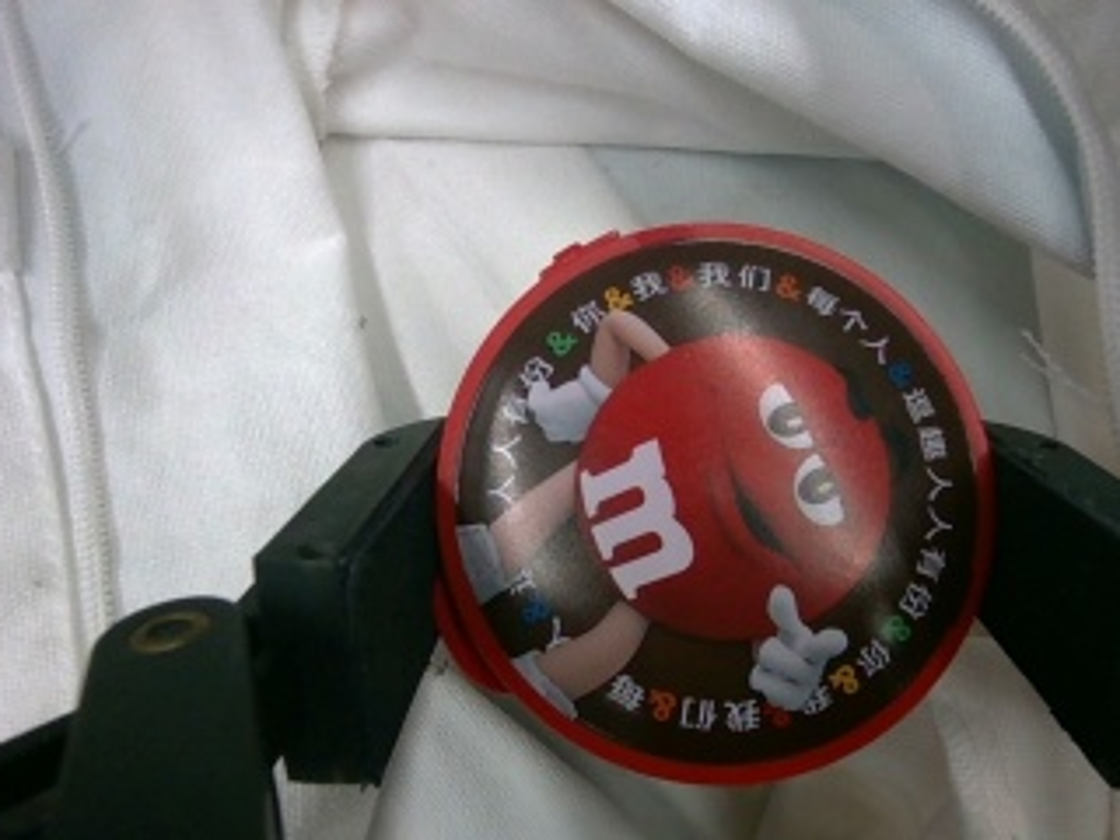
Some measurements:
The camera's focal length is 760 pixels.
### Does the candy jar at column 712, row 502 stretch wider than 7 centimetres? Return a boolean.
False

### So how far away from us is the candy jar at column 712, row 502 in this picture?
I'd say 8.3 centimetres.

